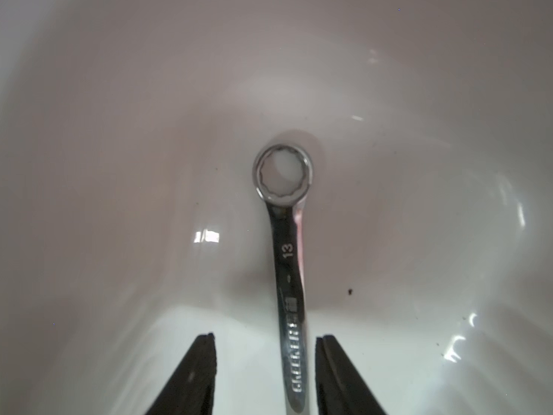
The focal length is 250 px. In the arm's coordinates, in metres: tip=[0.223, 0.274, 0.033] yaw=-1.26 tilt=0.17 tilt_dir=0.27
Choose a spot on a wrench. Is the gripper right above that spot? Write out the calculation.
Wrench: pixel (288, 255)
Spot straight below the gripper: (274, 305)
Error right in the picture ≈ 0.006 m
Error up in the picture ≈ 0.025 m
Picture right, in the arm's axes = (cos(yaw), sin(yaw)) = (cos(-1.26), sin(-1.26)) = (0.306, -0.952)
Picture up, in the arm's axes = (-sin(yaw), cos(yaw)) = (0.952, 0.306)
Move = error right · picture right + error up · picture up = 0.006 · (0.306, -0.952) + 0.025 · (0.952, 0.306) = (0.026, 0.002) m
New position = tip + move = (0.223, 0.274) + (0.026, 0.002) = (0.249, 0.276) m
Distance to move = √(0.026² + 0.002²) = 0.026 m
Lined up (within 0.02 m)? 0.026 ≥ 0.02, so no
